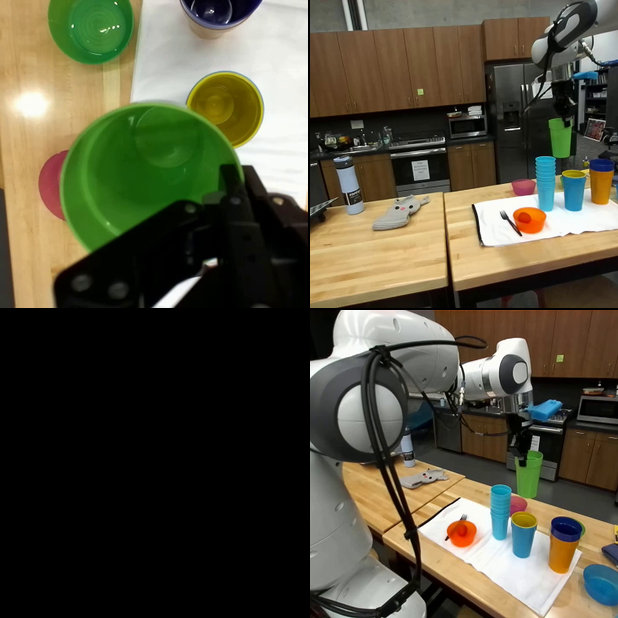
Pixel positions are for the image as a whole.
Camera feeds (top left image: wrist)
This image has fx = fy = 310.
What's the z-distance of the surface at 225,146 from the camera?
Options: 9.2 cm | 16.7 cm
16.7 cm
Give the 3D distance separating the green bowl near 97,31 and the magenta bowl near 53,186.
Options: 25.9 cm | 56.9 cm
25.9 cm
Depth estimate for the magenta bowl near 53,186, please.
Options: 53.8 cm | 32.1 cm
53.8 cm
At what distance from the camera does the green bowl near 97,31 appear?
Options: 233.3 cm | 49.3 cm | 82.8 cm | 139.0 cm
49.3 cm
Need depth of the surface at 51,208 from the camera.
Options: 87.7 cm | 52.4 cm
52.4 cm
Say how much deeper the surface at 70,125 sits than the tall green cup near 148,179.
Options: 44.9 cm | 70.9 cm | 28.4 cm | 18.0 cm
28.4 cm
